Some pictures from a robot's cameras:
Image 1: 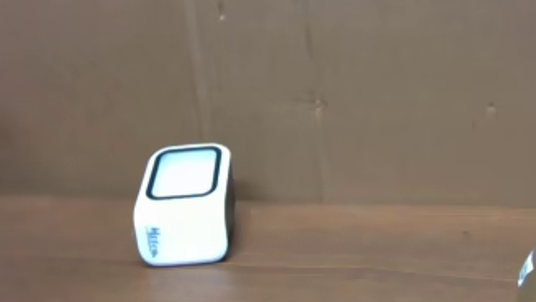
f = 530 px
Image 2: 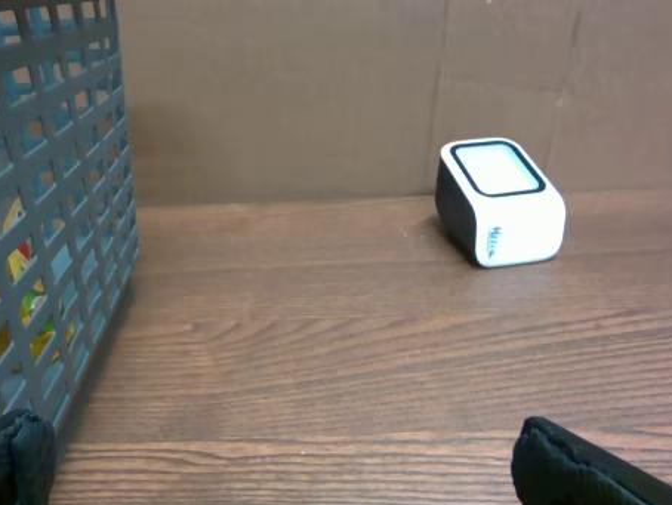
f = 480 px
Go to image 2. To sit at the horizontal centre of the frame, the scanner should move left.
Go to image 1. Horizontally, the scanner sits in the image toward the left.
